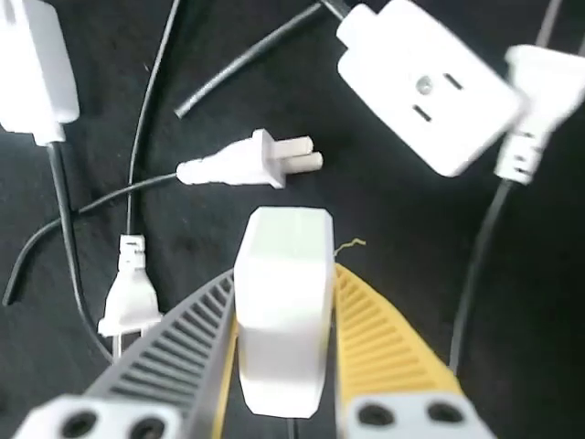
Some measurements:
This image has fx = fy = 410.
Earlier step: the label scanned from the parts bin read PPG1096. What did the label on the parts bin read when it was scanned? The parts bin label read PPG1096.
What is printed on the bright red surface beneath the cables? The surface is black, not red.
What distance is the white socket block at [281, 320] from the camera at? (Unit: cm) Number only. 10.7
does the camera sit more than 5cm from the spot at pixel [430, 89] yes
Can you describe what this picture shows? A gripper with one grey and one yellow ribbed finger holds a white block above a dark surface scattered with white plugs, socket blocks and lengths of cable.
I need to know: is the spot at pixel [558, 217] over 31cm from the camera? no
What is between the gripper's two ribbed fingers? A white block.
